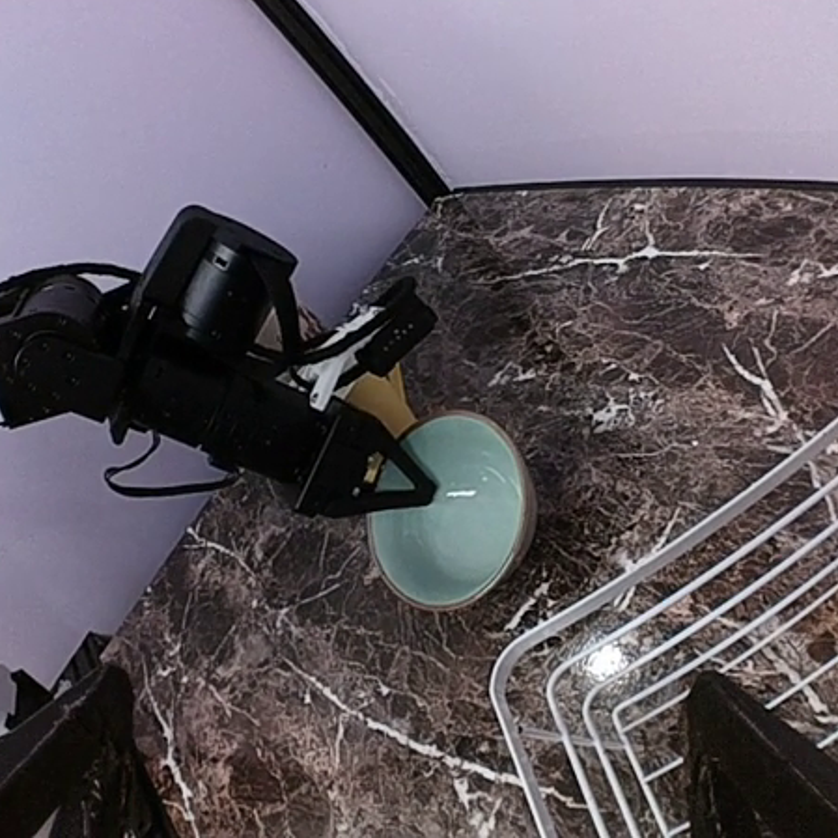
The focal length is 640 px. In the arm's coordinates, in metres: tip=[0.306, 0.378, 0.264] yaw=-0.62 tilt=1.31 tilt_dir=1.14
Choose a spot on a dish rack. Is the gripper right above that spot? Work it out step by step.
Dish rack: pixel (824, 586)
Where the gripper would land: (708, 813)
Error right in the image ≈ 0.086 m
Error up in the image ≈ 0.095 m
Image right, in the arm's axes = (cos(yaw), sin(yaw)) = (cos(-0.62), sin(-0.62)) = (0.814, -0.581)
Image up, in the arm's axes = (-sin(yaw), cos(yaw)) = (0.581, 0.814)
Move = error right * image right + error up * image up = 0.086 * (0.814, -0.581) + 0.095 * (0.581, 0.814) = (0.125, 0.027) m
Goal = tip + move = (0.306, 0.378) + (0.125, 0.027) = (0.431, 0.405) m
Distance to move = sqrt(0.125^2 + 0.027^2) = 0.128 m
Lined up (within 0.02 m)? 0.128 >= 0.02, so no
